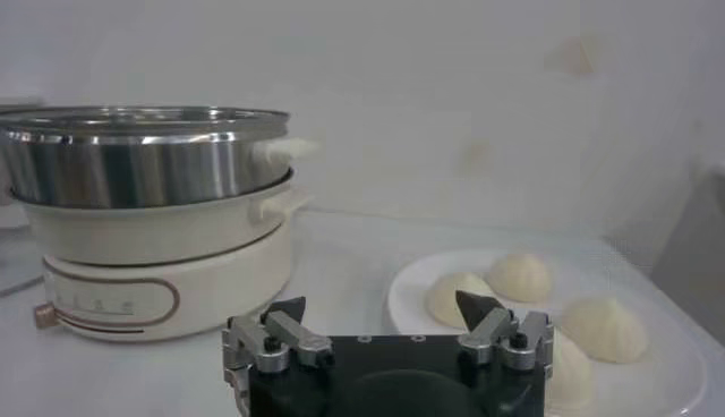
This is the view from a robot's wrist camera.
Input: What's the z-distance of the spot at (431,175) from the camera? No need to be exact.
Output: ~29 inches
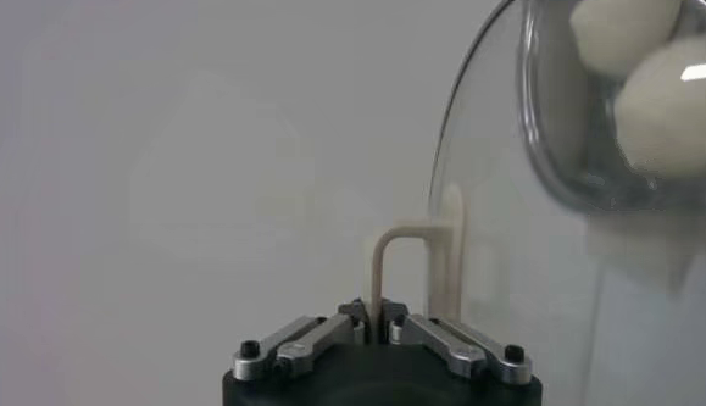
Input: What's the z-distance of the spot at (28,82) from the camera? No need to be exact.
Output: ~22 inches
